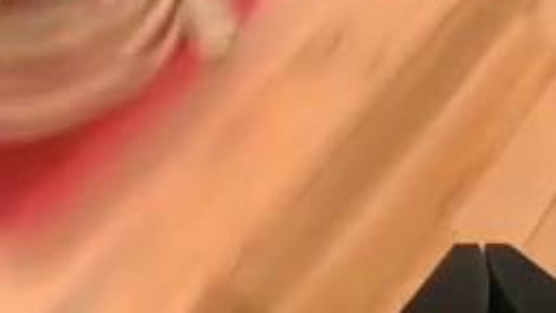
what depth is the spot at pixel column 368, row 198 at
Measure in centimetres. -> It's roughly 38.9 cm from the lens.
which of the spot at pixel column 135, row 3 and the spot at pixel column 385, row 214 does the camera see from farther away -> The spot at pixel column 385, row 214 is the more distant one.
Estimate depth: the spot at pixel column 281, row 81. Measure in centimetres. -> Roughly 40.0 cm from the viewpoint.
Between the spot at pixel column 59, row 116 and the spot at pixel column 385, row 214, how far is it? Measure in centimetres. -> It comes to 17.0 cm.
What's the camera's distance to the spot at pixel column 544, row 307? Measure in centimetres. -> Roughly 7.7 cm from the viewpoint.
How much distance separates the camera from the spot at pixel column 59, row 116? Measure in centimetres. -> Estimated at 33.7 cm.
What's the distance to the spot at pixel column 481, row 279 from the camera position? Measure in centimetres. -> Close to 8.7 cm.
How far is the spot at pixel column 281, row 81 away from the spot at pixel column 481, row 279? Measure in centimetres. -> Best guess: 31.8 cm.
